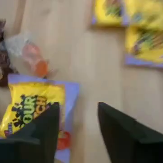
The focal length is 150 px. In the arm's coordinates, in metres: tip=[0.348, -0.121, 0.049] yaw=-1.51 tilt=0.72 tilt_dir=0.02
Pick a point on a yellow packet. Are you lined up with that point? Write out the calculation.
Yellow packet: at (33, 106)
Spot straight below the gripper: (73, 118)
Gap right in the picture ≈ -0.041 m
Gap up in the picture ≈ 0.010 m
Picture right, in the arm's axes = (cos(yaw), sin(yaw)) = (cos(-1.51), sin(-1.51)) = (0.061, -0.998)
Picture up, in the arm's axes = (-sin(yaw), cos(yaw)) = (0.998, 0.061)
Move = gap right × picture right + gap up × picture up = -0.041 × (0.061, -0.998) + 0.010 × (0.998, 0.061) = (0.007, 0.042) m
Target = tip + move = (0.348, -0.121) + (0.007, 0.042) = (0.355, -0.079) m
Distance to move = √(0.007² + 0.042²) = 0.043 m
Lined up (within 0.02 m)? 0.043 ≥ 0.02, so no
